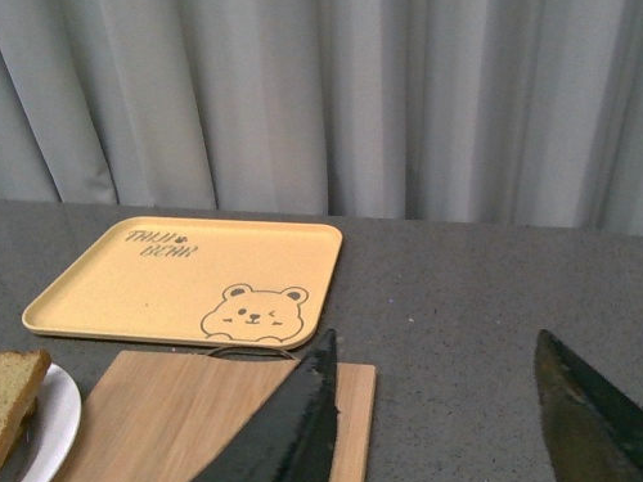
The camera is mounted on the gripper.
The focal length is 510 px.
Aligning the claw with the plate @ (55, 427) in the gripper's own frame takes 26.0cm to the left and 25.8cm down.
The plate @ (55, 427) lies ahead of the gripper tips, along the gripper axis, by 18.3cm.
